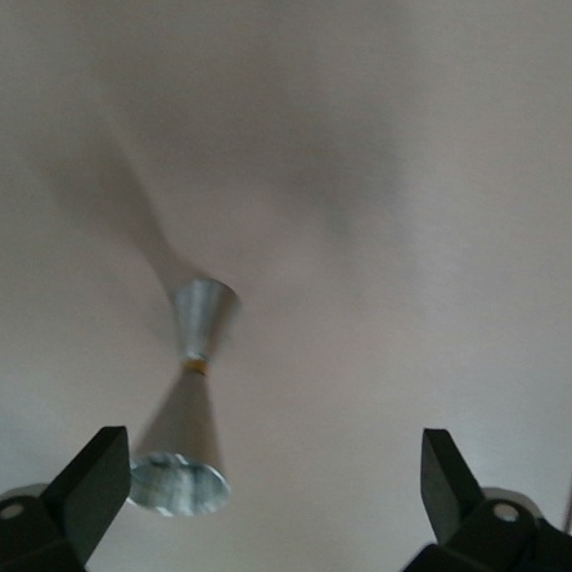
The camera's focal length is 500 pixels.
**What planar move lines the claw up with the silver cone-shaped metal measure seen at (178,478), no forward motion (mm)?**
Left: 47 mm, then down: 36 mm.

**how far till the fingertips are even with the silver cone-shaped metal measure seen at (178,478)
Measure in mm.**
About 53 mm.

